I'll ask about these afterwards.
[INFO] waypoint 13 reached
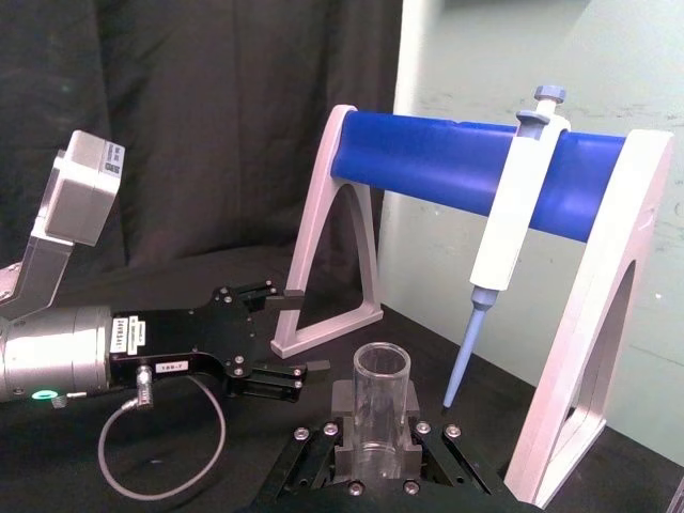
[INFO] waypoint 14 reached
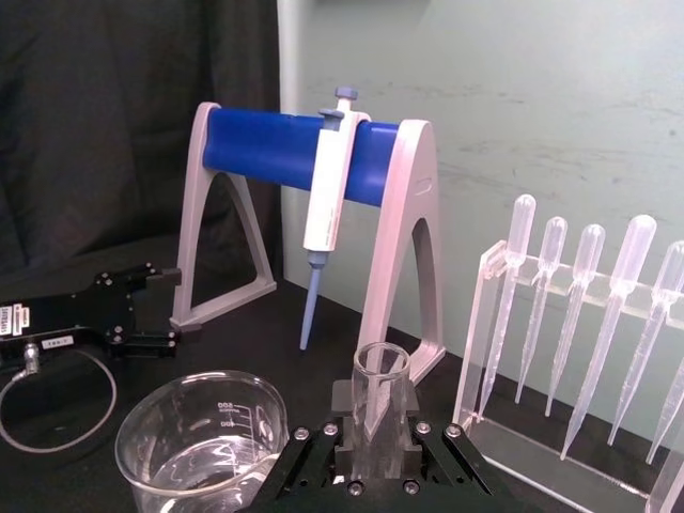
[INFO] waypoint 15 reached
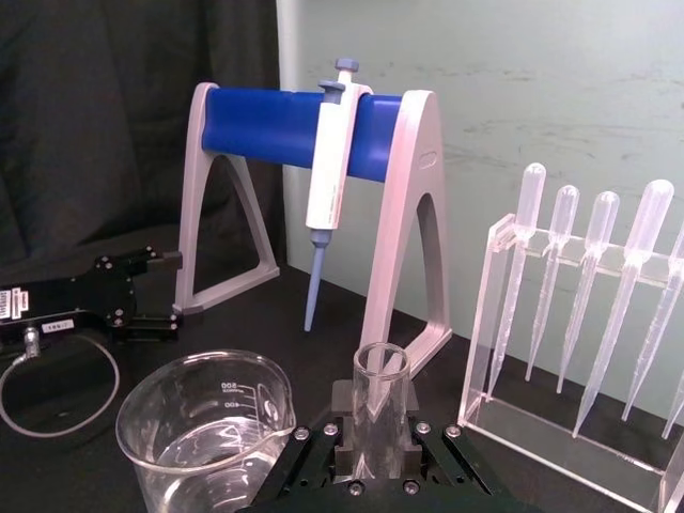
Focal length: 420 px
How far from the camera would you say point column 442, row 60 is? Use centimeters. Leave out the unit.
70.1
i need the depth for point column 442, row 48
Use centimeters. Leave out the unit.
69.5
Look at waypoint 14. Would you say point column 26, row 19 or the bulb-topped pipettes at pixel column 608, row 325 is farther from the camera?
point column 26, row 19
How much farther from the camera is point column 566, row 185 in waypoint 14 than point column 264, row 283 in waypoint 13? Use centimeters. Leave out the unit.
27.5
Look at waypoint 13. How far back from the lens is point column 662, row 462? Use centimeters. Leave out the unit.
37.5
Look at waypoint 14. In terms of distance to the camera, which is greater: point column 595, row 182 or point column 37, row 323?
point column 595, row 182
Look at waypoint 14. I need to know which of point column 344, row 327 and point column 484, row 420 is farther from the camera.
point column 344, row 327
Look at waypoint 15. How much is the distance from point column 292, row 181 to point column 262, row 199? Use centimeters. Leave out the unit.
9.2
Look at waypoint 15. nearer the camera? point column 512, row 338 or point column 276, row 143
point column 276, row 143
